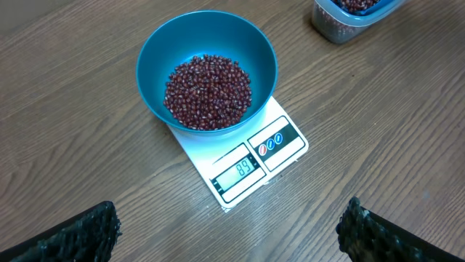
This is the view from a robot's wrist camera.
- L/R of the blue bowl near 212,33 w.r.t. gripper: Left.
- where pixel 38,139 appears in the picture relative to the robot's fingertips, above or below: Above.
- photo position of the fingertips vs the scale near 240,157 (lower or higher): Lower.
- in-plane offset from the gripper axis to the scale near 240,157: 0.009 m right, 0.104 m down.
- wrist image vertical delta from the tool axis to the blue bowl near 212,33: 0.051 m up.
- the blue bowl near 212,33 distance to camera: 0.331 m.
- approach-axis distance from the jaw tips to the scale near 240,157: 0.208 m.
